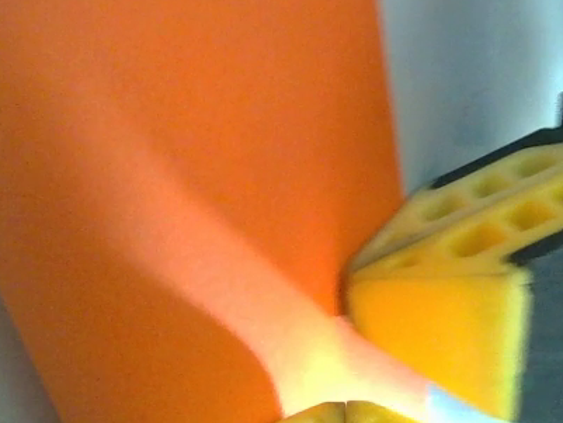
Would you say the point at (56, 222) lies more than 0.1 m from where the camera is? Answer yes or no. No
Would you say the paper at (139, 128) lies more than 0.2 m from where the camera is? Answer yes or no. No
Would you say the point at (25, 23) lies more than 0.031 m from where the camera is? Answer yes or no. Yes
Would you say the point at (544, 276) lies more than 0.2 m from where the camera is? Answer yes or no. No
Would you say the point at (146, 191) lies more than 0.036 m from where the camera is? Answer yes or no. Yes
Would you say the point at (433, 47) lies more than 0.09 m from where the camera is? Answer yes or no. Yes
